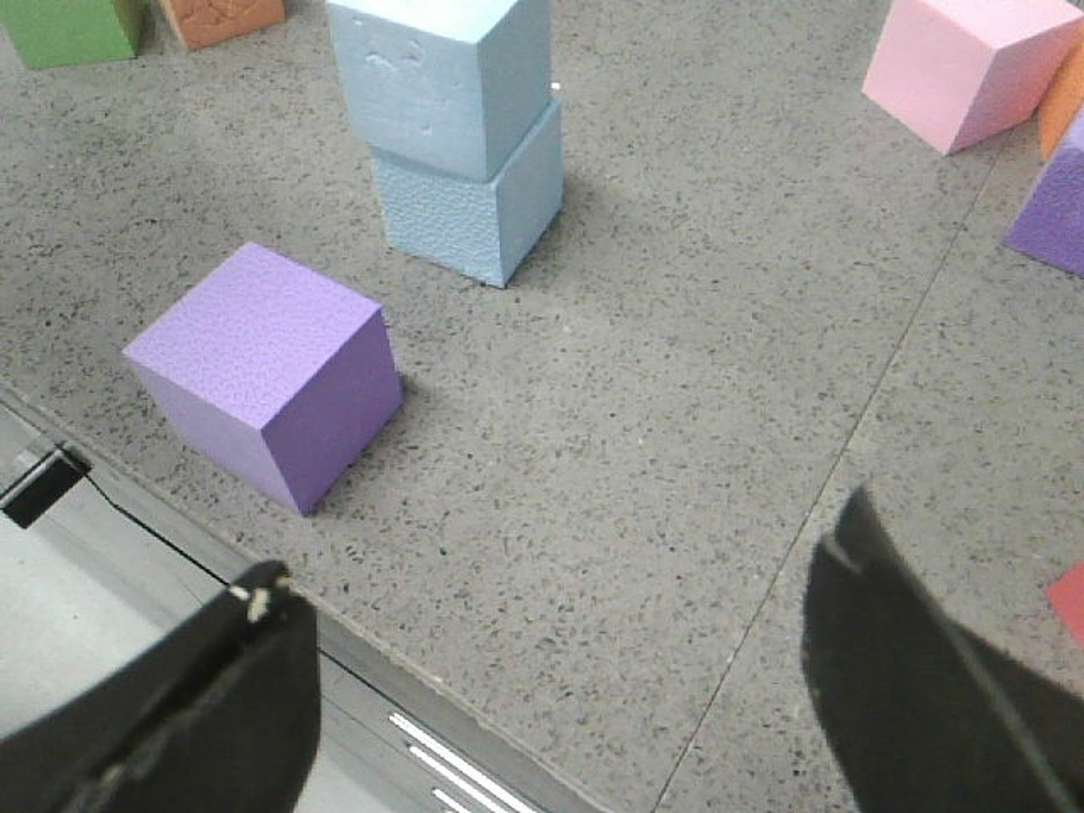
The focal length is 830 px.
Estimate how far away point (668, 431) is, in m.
0.325
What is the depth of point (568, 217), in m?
0.395
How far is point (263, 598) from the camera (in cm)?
10.0
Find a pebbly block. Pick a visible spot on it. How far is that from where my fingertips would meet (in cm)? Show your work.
Where the fingertips would meet: at (558, 615), depth ≈ 11.7 cm
Pebbly block: at (446, 80), depth ≈ 28.8 cm
Ahead = object depth − fingertip depth = 28.8 − 11.7 = 17.1 cm
Right of the fingertips ≈ -3.4 cm
Down from the fingertips ≈ -13.7 cm
Distance = √(ahead² + right² + down²) = √(17.1² + (-3.4)² + (-13.7)²) = 22.2 cm
